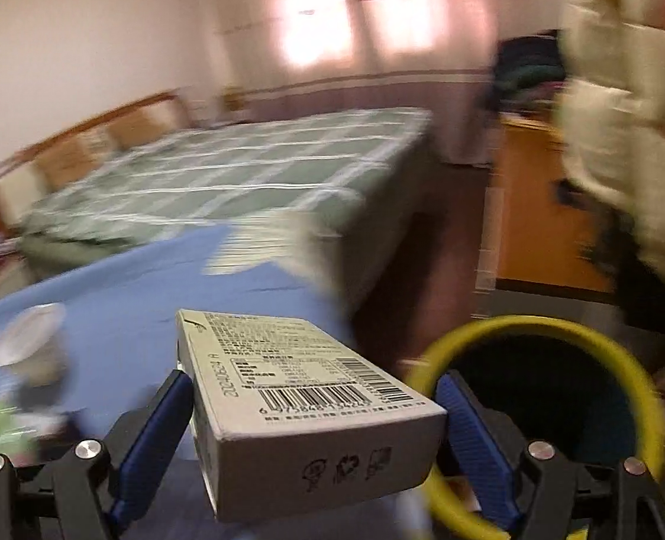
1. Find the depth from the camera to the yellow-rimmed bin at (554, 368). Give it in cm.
31.8 centimeters or so.
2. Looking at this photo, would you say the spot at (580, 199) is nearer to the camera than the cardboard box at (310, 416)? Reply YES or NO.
NO
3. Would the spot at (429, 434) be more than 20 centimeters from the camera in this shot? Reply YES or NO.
NO
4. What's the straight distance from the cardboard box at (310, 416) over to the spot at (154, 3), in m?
3.631 meters or so.
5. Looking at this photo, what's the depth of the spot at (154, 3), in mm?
The camera is 2299 millimeters from the spot at (154, 3).
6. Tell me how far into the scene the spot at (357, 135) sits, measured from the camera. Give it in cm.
The spot at (357, 135) sits about 159.4 centimeters away.
